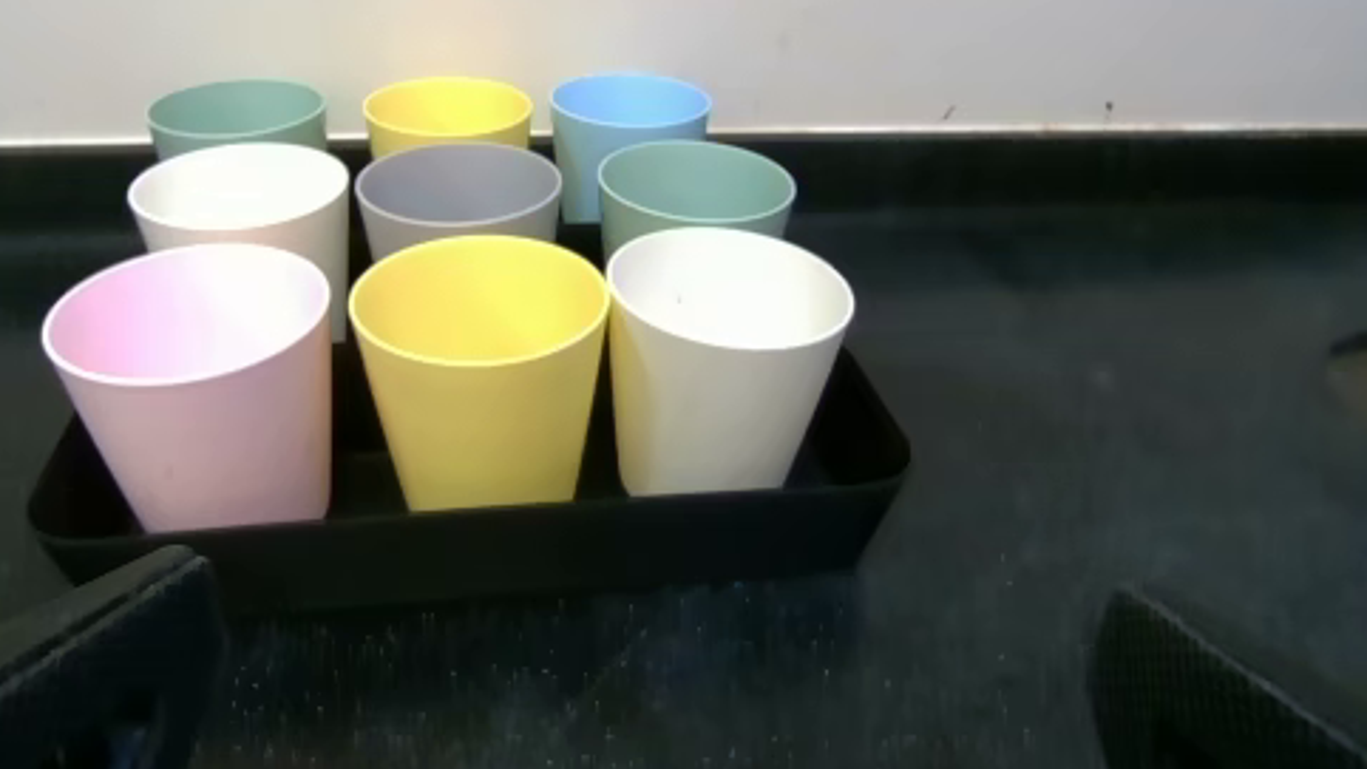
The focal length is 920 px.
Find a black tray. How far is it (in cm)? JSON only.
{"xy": [611, 540], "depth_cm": 27.5}
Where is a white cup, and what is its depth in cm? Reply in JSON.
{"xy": [730, 319], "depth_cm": 30.5}
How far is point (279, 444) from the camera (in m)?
0.262
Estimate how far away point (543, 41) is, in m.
0.456
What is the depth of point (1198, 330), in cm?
43.8
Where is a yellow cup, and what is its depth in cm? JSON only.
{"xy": [477, 307], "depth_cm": 30.1}
